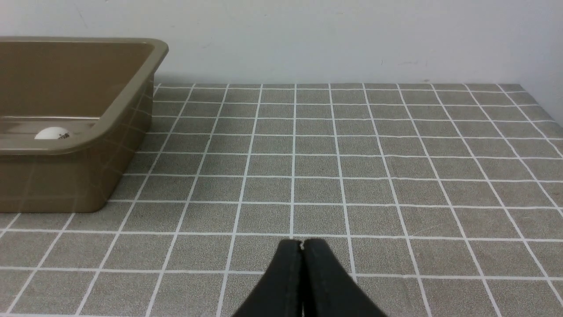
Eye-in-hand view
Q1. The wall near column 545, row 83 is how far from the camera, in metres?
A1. approx. 0.590 metres

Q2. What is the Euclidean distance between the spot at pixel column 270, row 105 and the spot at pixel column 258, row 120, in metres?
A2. approx. 0.042 metres

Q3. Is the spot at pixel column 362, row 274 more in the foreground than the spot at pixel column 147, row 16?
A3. yes

